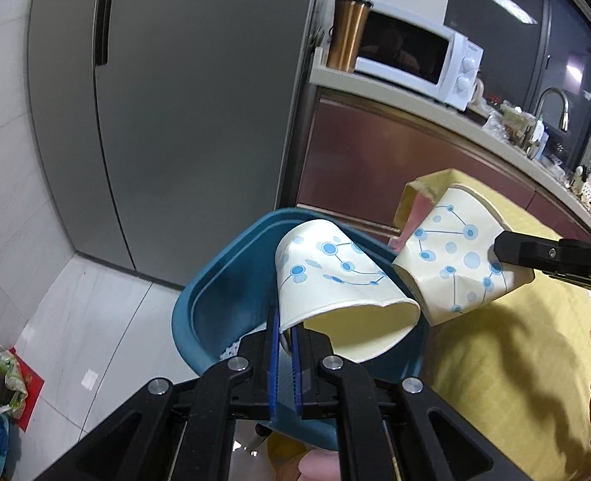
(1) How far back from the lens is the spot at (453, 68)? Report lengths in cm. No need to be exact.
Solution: 53 centimetres.
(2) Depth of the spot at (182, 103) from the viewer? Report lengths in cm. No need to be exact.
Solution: 47 centimetres.
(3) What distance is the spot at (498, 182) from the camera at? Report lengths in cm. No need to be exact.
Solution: 56 centimetres.
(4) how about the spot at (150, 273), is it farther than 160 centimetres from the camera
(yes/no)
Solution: No.
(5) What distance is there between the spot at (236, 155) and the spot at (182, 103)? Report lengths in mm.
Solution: 174 millimetres.
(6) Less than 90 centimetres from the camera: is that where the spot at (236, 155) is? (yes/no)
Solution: Yes.
